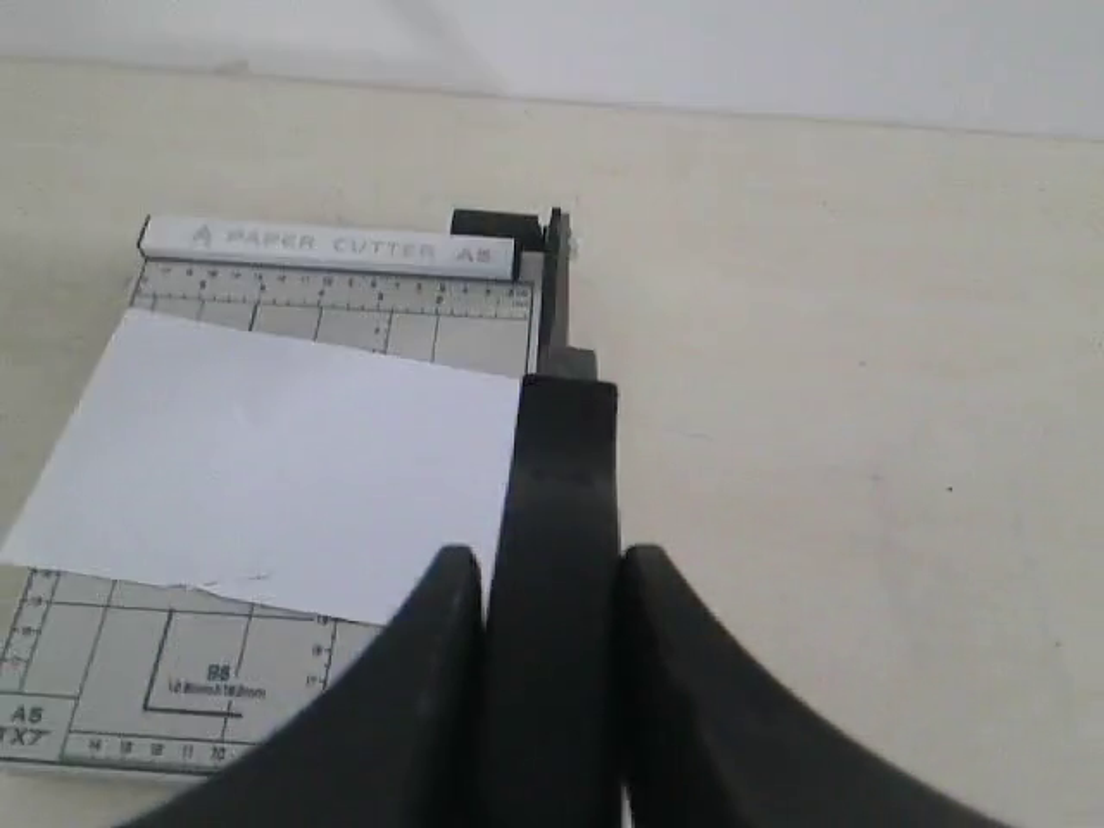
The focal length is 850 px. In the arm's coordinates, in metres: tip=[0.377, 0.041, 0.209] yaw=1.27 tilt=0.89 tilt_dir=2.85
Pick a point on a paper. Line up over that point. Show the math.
Paper: pixel (247, 466)
Going straight down, the gripper lands at: (544, 604)
Error right in the picture ~ -0.113 m
Error up in the picture ~ 0.104 m
Picture right, in the arm's axes = (cos(yaw), sin(yaw)) = (cos(1.27), sin(1.27)) = (0.296, 0.955)
Picture up, in the arm's axes = (-sin(yaw), cos(yaw)) = (-0.955, 0.296)
Move = error right * picture right + error up * picture up = -0.113 * (0.296, 0.955) + 0.104 * (-0.955, 0.296) = (-0.133, -0.077) m
New position = tip + move = (0.377, 0.041) + (-0.133, -0.077) = (0.244, -0.036) m
Length of the move = sqrt((-0.133)**2 + (-0.077)**2) = 0.154 m
Lined up before moving (within 0.02 m)? 0.154 >= 0.02, so no
